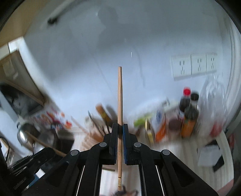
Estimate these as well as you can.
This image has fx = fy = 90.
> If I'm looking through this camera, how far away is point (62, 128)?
about 67.9 cm
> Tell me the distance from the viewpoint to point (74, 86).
about 38.2 cm
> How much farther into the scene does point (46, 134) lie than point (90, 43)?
about 24.2 cm
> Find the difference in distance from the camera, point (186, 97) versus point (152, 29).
about 10.4 cm
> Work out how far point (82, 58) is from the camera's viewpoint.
about 29.6 cm
